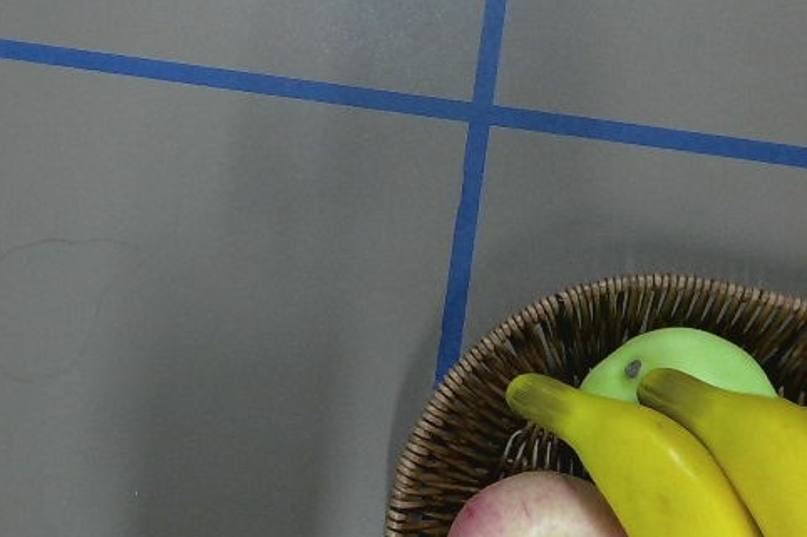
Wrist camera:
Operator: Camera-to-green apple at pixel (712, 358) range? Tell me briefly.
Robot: Looks like 29.3 centimetres.
